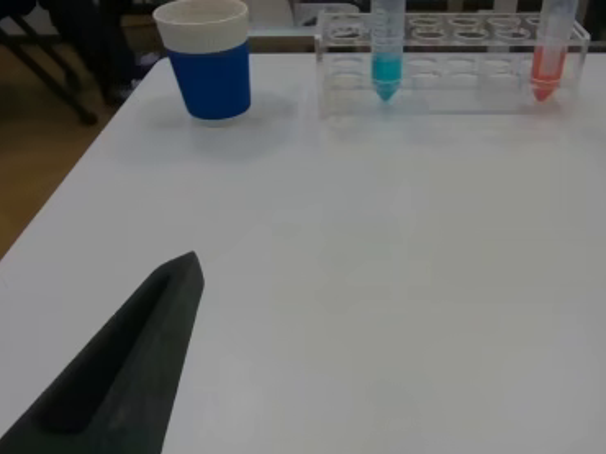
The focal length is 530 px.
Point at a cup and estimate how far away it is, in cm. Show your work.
Pixel: (203, 25)
Edge pixels: (170, 61), (247, 59)
Size in the image = sqrt((247 - 170)^2 + (61 - 59)^2) = 77 px
Physical size ≈ 6.4 cm
Depth = focal length * physical size / size in the image = 530 * 6.4 / 77 = 44.1 cm
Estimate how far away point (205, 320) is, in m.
0.31
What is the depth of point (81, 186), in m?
0.41
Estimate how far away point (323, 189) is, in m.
0.41
